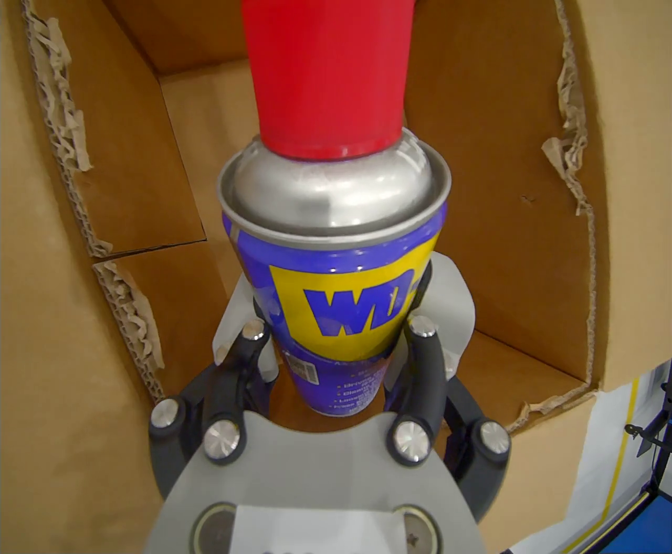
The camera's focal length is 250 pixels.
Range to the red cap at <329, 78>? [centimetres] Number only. 4.6
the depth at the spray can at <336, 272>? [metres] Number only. 0.059
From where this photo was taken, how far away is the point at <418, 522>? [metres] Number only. 0.045
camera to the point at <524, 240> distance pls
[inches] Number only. 6.4
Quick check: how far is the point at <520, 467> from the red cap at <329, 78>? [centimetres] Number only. 22.4
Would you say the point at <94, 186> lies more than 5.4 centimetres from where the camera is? yes
